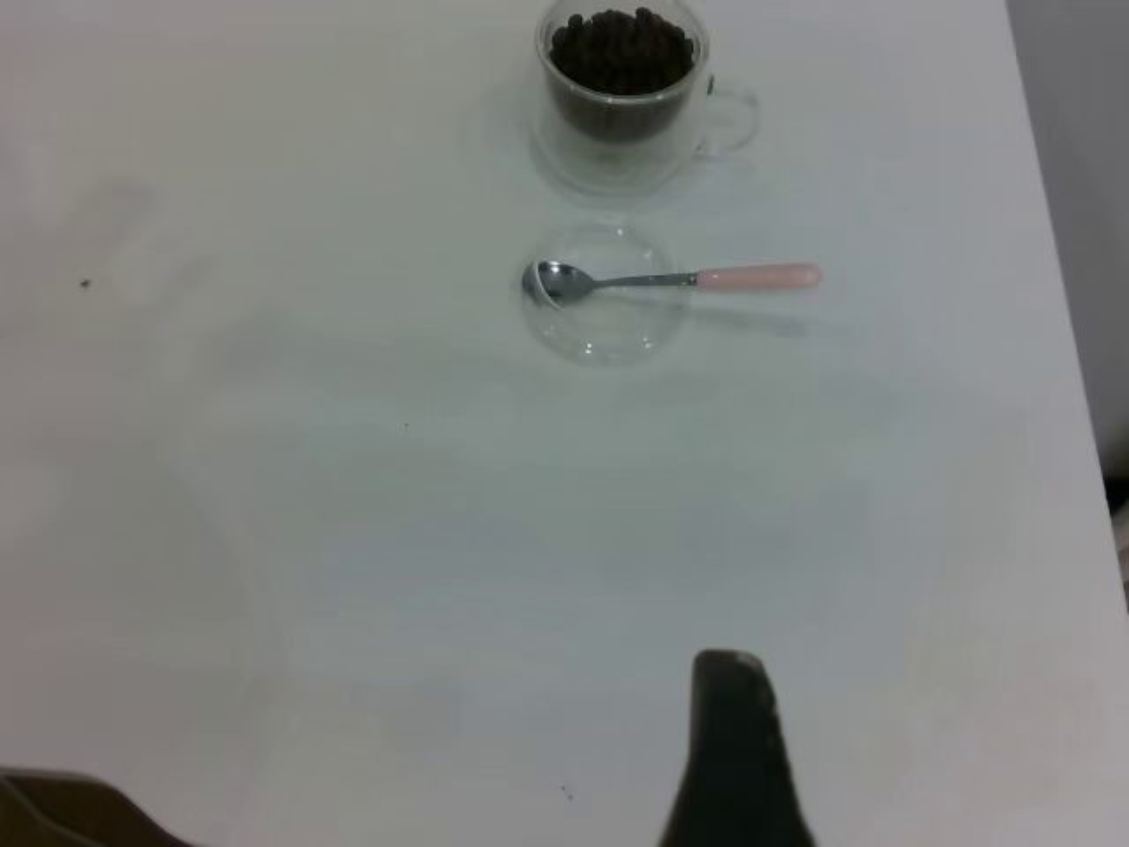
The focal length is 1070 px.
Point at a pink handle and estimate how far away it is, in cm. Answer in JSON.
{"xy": [762, 277], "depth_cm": 52.6}
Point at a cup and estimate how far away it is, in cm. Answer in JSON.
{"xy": [605, 142], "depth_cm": 57.3}
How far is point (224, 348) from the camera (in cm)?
52.8
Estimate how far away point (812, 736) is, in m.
0.454
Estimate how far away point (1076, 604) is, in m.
0.486
